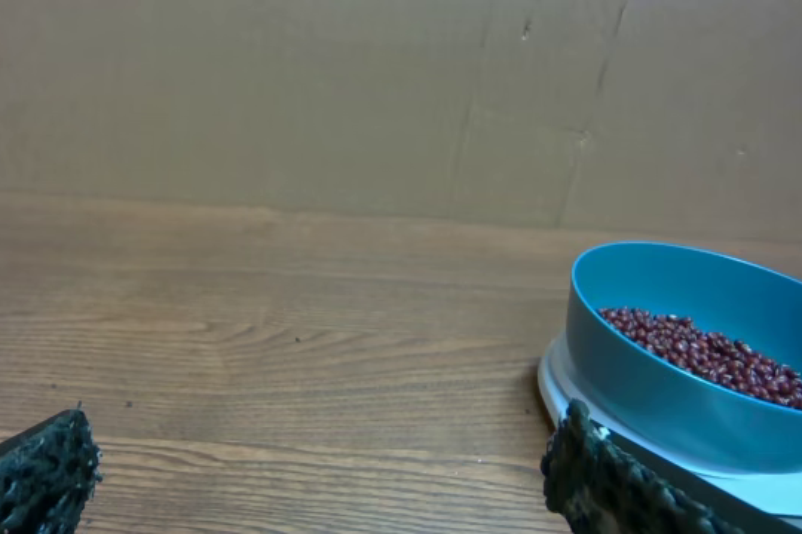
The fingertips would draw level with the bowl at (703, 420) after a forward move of 10.6 centimeters.
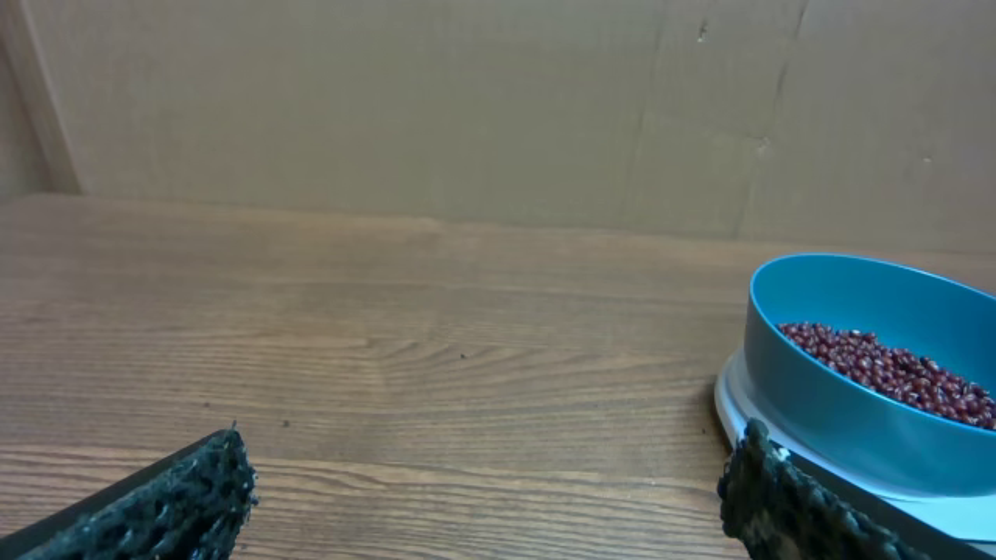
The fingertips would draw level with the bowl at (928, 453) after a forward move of 9.9 centimeters.
